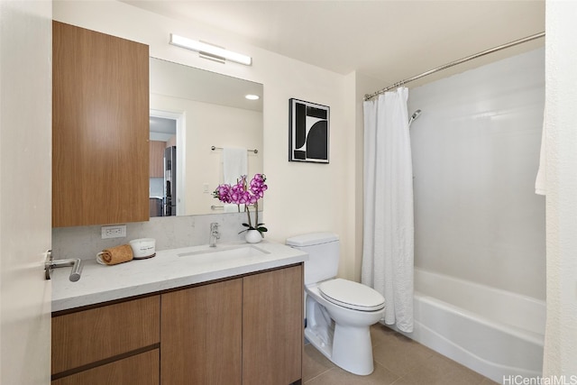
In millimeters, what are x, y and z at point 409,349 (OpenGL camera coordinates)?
(973, -1259, -2043)

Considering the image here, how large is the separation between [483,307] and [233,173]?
8.26ft

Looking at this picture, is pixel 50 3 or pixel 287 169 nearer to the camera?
pixel 50 3

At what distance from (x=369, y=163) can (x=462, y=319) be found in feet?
4.71

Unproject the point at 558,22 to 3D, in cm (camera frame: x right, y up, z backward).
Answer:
(103, 65, -97)

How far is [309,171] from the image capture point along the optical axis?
237 cm

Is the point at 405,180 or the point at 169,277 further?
the point at 405,180

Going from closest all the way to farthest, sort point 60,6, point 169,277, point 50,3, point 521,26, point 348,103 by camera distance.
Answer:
point 50,3
point 169,277
point 60,6
point 521,26
point 348,103

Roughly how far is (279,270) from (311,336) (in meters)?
1.04

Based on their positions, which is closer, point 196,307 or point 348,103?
point 196,307

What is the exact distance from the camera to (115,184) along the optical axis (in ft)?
4.57

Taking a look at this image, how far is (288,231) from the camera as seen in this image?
2223 millimetres

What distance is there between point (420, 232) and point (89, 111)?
3032 millimetres

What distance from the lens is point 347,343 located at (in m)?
1.83

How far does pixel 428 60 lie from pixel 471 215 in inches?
59.0

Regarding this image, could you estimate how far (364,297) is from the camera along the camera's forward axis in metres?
1.80

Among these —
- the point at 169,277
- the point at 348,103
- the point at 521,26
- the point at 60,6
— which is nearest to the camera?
the point at 169,277

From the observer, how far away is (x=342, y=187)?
2.59 m

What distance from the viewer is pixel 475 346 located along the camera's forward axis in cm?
178

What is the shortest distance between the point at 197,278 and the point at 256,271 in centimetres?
33

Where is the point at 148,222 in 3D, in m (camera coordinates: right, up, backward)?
(-0.91, -0.19, -1.66)

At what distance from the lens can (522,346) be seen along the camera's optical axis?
5.19 feet

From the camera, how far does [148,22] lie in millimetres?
1655
